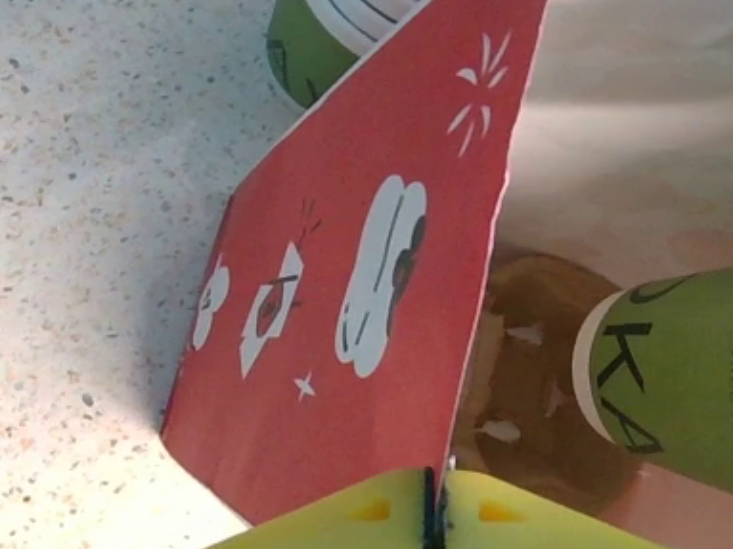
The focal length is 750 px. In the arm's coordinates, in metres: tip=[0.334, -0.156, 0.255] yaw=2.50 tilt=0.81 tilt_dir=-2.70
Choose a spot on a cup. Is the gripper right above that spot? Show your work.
Cup: at (674, 381)
Where the gripper would land: (180, 433)
Error right in the picture ~ 0.115 m
Error up in the picture ~ 0.018 m
Picture right, in the arm's axes = (cos(yaw), sin(yaw)) = (cos(2.50), sin(2.50)) = (-0.801, 0.598)
Picture up, in the arm's axes = (-sin(yaw), cos(yaw)) = (-0.598, -0.801)
Move = error right * picture right + error up * picture up = 0.115 * (-0.801, 0.598) + 0.018 * (-0.598, -0.801) = (-0.103, 0.054) m
Target = tip + move = (0.334, -0.156) + (-0.103, 0.054) = (0.231, -0.102) m
Distance to move = sqrt((-0.103)**2 + 0.054**2) = 0.116 m
Lined up (within 0.02 m)? 0.116 >= 0.02, so no
